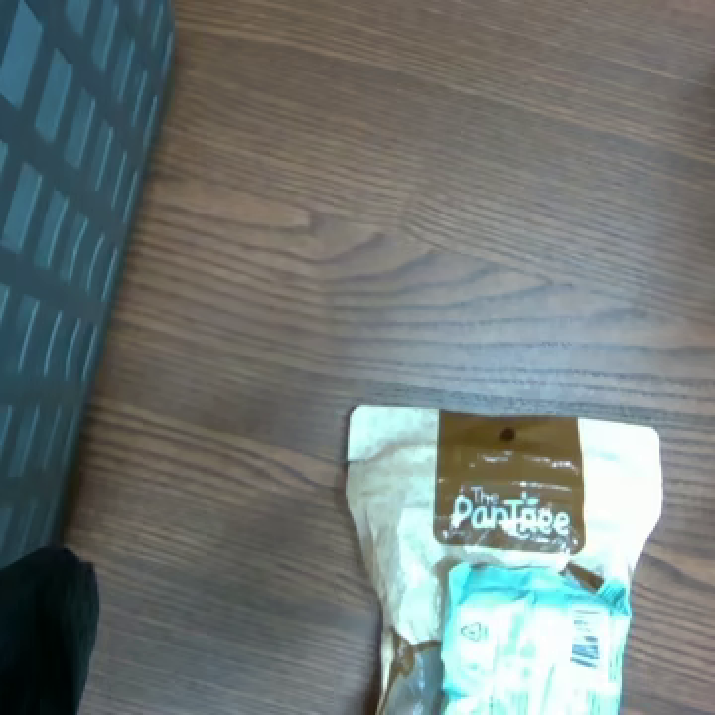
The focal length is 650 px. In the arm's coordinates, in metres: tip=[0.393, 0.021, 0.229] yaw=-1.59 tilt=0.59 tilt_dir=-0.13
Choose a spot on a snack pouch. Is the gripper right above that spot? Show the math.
Snack pouch: pixel (505, 505)
Going straight down, the gripper lands at: (363, 487)
Gap right in the picture ≈ 0.064 m
Gap up in the picture ≈ -0.008 m
Picture right, in the arm's axes = (cos(yaw), sin(yaw)) = (cos(-1.59), sin(-1.59)) = (-0.019, -1.000)
Picture up, in the arm's axes = (-sin(yaw), cos(yaw)) = (1.000, -0.019)
Move = gap right × picture right + gap up × picture up = 0.064 × (-0.019, -1.000) + (-0.008) × (1.000, -0.019) = (-0.009, -0.064) m
Goal = tip + move = (0.393, 0.021) + (-0.009, -0.064) = (0.384, -0.043) m
Length of the move = √((-0.009)² + (-0.064)²) = 0.065 m
Lined up (within 0.02 m)? 0.065 ≥ 0.02, so no
